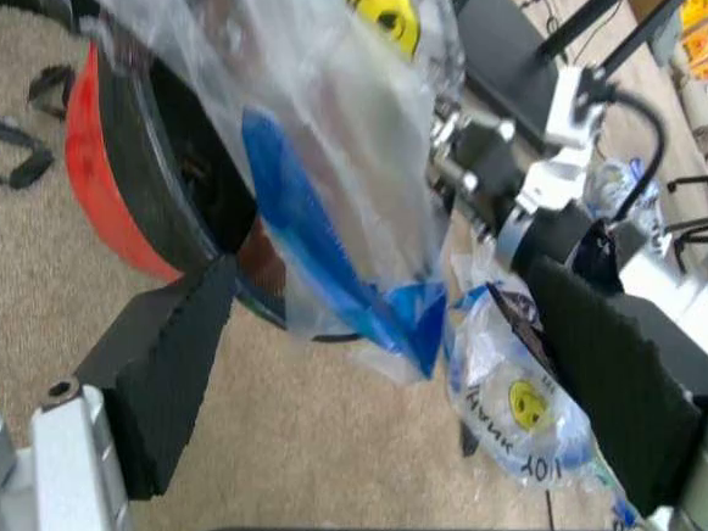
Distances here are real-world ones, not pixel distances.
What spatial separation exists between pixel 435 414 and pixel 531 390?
0.198m

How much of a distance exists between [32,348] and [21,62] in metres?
0.245

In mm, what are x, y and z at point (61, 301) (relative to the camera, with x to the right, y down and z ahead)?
(-298, 27, 396)

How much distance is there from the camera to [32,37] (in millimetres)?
444

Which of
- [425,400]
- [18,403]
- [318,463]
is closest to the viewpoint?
[18,403]

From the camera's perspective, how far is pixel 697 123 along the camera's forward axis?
343.3 centimetres

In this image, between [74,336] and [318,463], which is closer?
[74,336]

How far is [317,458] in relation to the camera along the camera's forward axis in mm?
515

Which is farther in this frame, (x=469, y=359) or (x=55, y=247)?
(x=469, y=359)

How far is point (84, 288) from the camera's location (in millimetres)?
411

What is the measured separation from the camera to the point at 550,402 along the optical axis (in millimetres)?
713

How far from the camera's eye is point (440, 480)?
2.061 ft

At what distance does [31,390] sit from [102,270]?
109mm

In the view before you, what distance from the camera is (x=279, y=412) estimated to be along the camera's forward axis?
19.80 inches

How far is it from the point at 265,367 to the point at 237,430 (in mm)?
71

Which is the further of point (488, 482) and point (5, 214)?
point (488, 482)

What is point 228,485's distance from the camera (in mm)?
437

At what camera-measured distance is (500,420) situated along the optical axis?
70.5cm

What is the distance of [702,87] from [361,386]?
14.305 feet

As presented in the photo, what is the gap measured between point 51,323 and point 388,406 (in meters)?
0.437

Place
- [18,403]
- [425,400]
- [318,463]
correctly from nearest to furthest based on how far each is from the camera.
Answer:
[18,403] < [318,463] < [425,400]

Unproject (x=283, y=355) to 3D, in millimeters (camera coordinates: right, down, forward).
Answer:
(-95, 91, 532)

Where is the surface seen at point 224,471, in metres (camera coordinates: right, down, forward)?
(-0.145, 0.174, 0.440)
